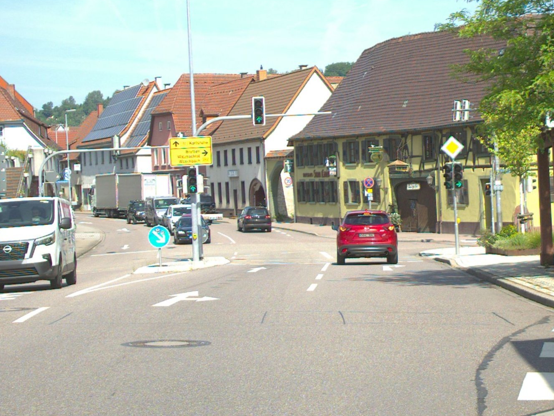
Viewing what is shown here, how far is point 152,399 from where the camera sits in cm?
1022

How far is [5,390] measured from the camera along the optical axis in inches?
427

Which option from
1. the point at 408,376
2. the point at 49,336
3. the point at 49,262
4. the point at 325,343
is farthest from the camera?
the point at 49,262

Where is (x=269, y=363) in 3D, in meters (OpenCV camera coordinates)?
(-0.06, 1.32, 12.33)

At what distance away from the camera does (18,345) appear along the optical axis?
1420cm

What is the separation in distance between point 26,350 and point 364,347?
3.22 metres

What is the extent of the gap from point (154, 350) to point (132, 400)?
11.5ft

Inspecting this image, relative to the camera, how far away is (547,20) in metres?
25.6

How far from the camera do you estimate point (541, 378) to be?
11.1m

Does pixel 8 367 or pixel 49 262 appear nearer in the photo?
pixel 8 367

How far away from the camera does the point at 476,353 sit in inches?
515

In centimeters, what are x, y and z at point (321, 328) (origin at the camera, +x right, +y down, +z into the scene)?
(49, 132, 1573)

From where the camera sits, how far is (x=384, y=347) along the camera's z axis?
13.4 m

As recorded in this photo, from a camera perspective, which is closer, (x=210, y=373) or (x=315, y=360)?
(x=210, y=373)

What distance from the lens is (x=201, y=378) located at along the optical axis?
11.3m

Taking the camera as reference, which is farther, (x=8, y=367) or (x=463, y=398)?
(x=8, y=367)

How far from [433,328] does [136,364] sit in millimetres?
4726

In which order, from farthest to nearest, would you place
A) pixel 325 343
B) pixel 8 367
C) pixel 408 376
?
pixel 325 343 > pixel 8 367 > pixel 408 376

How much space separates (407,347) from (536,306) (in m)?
6.35

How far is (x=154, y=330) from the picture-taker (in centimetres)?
1582

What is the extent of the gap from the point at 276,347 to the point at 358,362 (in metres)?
1.47

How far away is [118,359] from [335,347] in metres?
2.09

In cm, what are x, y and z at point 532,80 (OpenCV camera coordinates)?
(446, -220, 2495)
